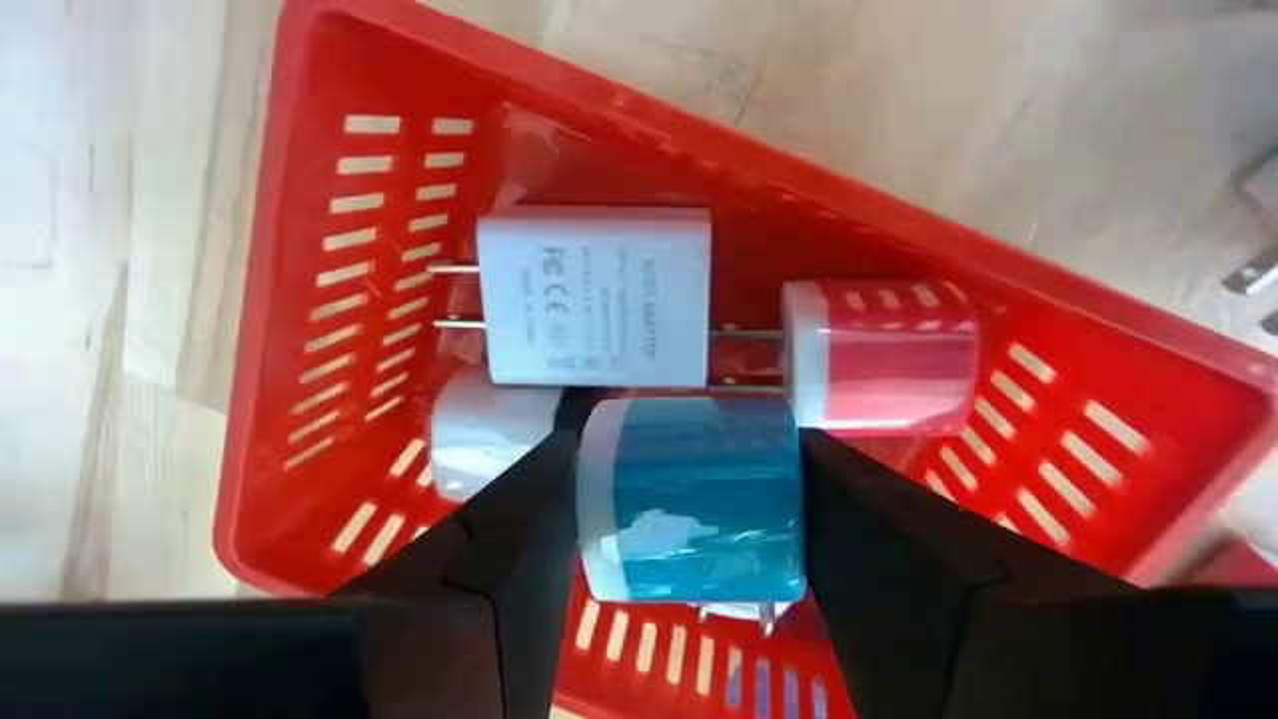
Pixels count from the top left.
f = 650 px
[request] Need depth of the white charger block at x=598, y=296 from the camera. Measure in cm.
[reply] That's 13.4 cm.
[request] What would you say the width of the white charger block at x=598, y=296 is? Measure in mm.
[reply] I'd put it at 48 mm.
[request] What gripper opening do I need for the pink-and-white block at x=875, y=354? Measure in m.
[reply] 0.036 m
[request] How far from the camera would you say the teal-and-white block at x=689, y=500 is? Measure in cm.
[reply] Depth: 10.1 cm.
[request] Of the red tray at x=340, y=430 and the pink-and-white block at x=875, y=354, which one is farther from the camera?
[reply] The red tray, it's more distant.
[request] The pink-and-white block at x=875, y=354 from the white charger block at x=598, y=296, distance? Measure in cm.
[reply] Just about 5.6 cm.
